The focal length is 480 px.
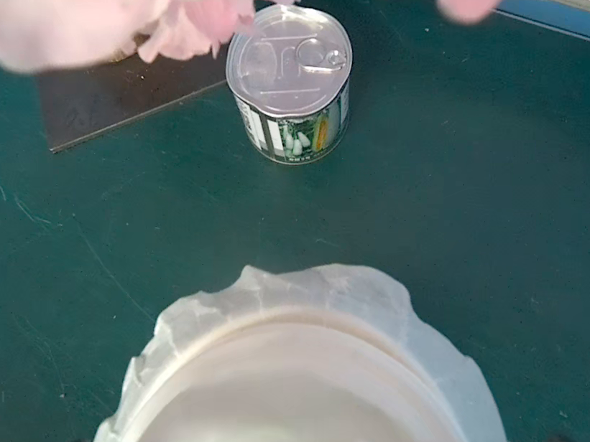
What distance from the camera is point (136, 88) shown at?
0.370 m

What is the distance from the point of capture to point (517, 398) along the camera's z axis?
11.11 inches

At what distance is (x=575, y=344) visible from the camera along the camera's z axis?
29.0 centimetres

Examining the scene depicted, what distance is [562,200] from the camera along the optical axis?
0.320 metres

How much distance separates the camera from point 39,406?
29.9cm

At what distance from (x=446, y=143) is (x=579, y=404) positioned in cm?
17.2

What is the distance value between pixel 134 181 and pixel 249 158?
83 mm

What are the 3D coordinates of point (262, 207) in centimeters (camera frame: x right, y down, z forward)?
(-2.2, -1.0, 33.2)

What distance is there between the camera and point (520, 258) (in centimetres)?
31.0

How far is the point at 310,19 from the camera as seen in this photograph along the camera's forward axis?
0.304 m

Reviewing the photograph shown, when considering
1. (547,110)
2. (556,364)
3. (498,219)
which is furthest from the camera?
(547,110)

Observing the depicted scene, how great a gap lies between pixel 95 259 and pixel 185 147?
0.310 feet

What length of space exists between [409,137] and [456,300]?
0.111 meters

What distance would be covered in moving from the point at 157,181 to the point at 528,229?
0.255 m

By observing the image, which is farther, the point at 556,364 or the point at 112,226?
the point at 112,226

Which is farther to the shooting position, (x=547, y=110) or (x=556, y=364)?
(x=547, y=110)

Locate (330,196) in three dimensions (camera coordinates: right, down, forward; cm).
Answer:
(2.5, -1.6, 33.1)

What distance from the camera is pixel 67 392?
0.985 feet

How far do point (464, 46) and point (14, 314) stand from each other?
0.364 meters

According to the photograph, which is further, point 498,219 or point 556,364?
point 498,219

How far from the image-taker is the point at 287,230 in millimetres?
326

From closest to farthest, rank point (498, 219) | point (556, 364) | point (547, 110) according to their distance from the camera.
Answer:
point (556, 364) < point (498, 219) < point (547, 110)

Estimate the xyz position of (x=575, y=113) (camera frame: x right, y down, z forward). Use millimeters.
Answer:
(202, -73, 341)
